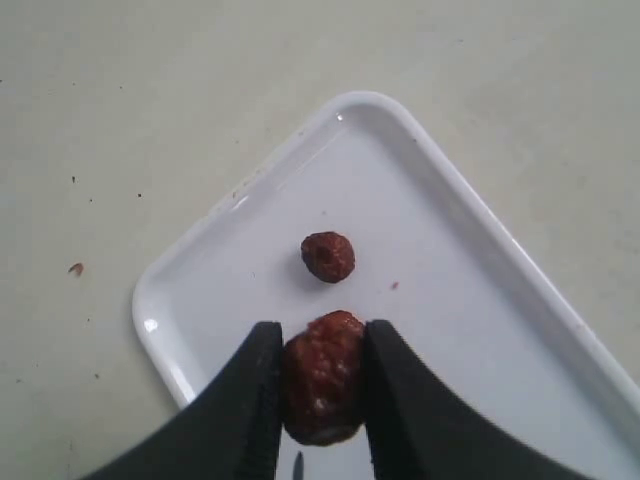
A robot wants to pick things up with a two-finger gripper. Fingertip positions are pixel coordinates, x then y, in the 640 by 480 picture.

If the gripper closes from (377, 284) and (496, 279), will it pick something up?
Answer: No

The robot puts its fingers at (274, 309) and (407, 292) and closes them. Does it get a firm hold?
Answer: No

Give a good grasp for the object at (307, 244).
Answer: [[321, 210], [342, 302]]

